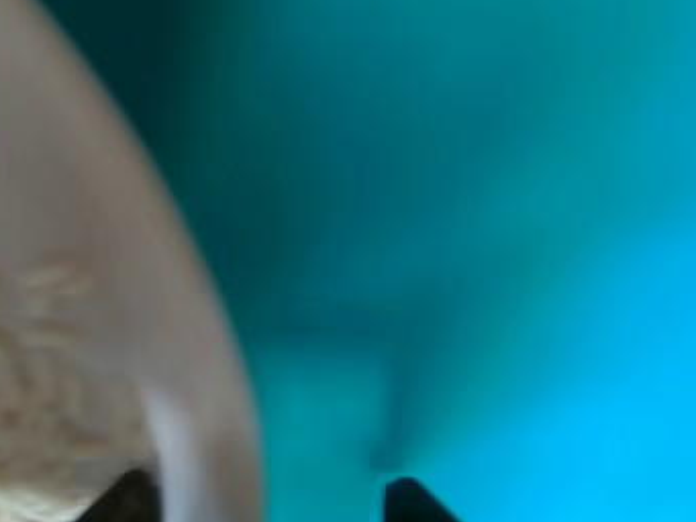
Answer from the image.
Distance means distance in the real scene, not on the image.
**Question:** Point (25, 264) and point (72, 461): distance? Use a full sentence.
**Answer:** Point (72, 461) lies at a distance from point (25, 264) of about 2.9 cm.

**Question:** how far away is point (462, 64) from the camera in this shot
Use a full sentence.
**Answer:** The distance between the camera and point (462, 64) comes out to 8.1 cm.

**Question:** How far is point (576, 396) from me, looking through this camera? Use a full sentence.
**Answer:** Measured from the camera, point (576, 396) is 10.6 cm away.

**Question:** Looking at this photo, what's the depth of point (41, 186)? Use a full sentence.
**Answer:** As far as I can tell, point (41, 186) is 7.1 cm from the camera.

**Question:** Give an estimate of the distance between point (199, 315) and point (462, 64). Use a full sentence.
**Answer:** The 3D distance between point (199, 315) and point (462, 64) comes to 4.4 cm.

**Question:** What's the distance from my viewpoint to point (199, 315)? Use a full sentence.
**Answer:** Point (199, 315) has a depth from the camera of 8.2 cm.

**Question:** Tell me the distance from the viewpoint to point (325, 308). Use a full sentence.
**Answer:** The distance between the camera and point (325, 308) comes out to 9.1 cm.

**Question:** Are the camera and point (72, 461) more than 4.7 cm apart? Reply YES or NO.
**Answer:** YES.

